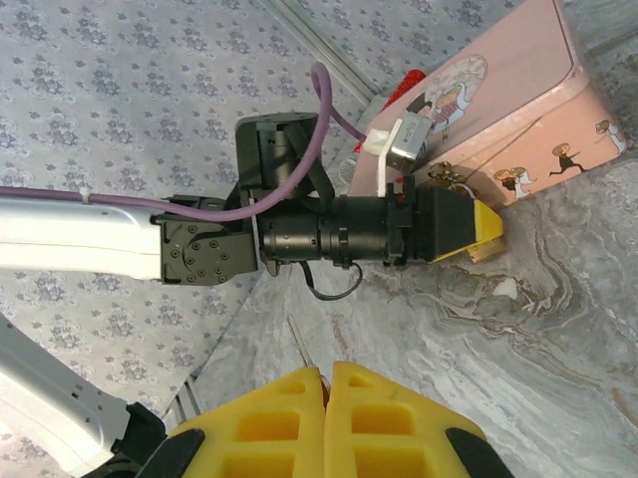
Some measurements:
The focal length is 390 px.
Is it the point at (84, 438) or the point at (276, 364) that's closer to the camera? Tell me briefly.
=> The point at (84, 438), I think.
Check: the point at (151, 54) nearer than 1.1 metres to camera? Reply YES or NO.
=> YES
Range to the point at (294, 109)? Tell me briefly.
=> 0.815 metres, roughly.
